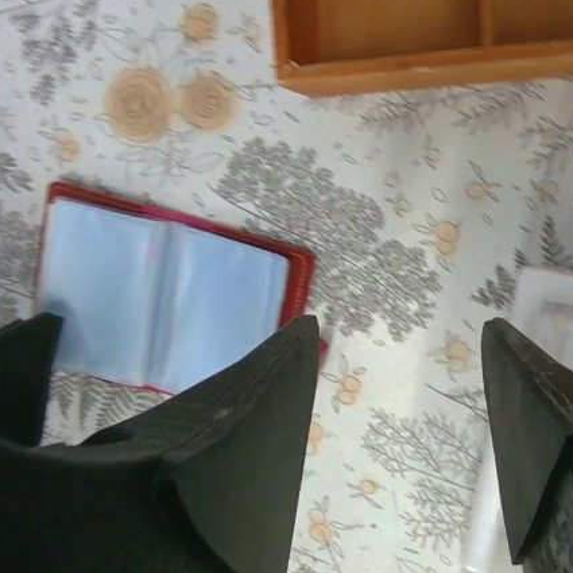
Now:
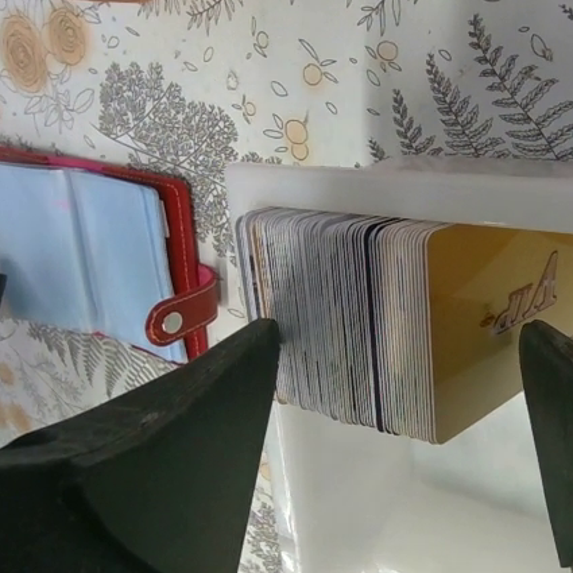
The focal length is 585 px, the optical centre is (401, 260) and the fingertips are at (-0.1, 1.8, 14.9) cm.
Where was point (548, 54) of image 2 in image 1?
out of view
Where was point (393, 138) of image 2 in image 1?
[537, 251]
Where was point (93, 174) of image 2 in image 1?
[206, 232]
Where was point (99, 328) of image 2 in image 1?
[151, 381]
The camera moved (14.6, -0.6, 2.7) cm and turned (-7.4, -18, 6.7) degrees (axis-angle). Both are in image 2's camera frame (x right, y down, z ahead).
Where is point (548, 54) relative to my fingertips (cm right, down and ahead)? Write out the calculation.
Same point in image 1: out of view, so can't triangulate
Depth by eye ≈ 17.9 cm
Right of the camera = (x − centre x) × depth / focal length = (548 − 401) × 17.9 / 585 = 4.5 cm
Down from the camera = (y − centre y) × depth / focal length = (54 − 260) × 17.9 / 585 = -6.3 cm
Offset = (right, down, depth) − fingertips = (4.5, -6.3, 17.9) − (-0.1, 1.8, 14.9) = (4.6, -8.1, 3.0) cm
Between the fingers? no
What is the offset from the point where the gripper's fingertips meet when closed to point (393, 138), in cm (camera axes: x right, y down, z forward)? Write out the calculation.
Same point in image 1: (537, 251)
Lens distortion: small
With the camera's turn undone = (537, 251) rotated by (7.4, 18, -6.7) degrees = (750, 138)
Parallax in x = 750 − 393 = 357 px
Pixels from centre = 750 − 401 = 349 px
Depth = (focal length × move right − pixels from centre × move ahead) / parallax = (585 × 14.6 − 349 × 2.7) / 357 = (8541 − 942.3) / 357 = 7598.7 / 357 = 21.3 cm
Right of the camera = (x − centre x) × depth / focal length = (393 − 401) × 21.3 / 585 = -0.3 cm
Down from the camera = (y − centre y) × depth / focal length = (138 − 260) × 21.3 / 585 = -4.4 cm
Offset = (right, down, depth) − fingertips = (-0.3, -4.4, 21.3) − (-0.1, 1.8, 14.9) = (-0.2, -6.2, 6.4) cm
Between the fingers? no
